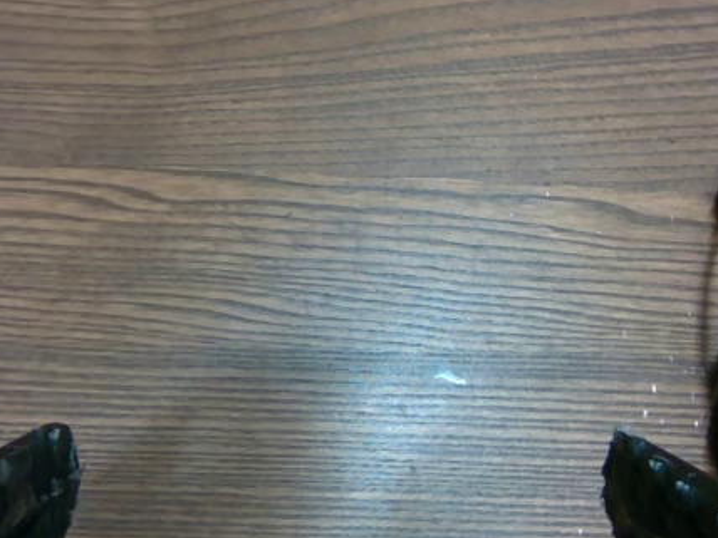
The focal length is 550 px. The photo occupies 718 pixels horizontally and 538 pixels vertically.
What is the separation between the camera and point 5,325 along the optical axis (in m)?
0.20

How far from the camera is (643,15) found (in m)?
0.27

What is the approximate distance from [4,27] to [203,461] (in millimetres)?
208

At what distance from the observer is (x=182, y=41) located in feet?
0.79

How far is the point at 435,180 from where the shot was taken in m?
0.23

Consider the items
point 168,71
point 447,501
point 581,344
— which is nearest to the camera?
point 447,501

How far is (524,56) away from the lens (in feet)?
0.84

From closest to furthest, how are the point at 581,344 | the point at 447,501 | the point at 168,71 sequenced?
the point at 447,501
the point at 581,344
the point at 168,71

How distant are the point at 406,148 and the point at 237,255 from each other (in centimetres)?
8.5

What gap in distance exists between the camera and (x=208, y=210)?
219 mm

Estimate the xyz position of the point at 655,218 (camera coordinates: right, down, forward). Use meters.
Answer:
(0.127, -0.022, 0.235)

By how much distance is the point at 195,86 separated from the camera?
235 mm

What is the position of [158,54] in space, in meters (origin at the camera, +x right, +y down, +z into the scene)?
(-0.089, -0.095, 0.238)

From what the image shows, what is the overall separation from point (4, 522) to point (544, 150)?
9.01 inches

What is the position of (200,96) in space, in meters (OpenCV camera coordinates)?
(-0.069, -0.075, 0.234)

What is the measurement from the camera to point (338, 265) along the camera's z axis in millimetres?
216

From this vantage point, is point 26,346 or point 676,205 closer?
point 26,346

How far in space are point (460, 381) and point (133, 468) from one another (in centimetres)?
12.2

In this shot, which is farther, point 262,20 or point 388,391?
point 262,20

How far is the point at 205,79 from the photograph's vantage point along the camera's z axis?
0.24 m

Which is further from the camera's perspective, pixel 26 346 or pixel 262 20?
pixel 262 20

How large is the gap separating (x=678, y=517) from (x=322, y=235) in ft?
0.53

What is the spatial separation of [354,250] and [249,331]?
5.2cm
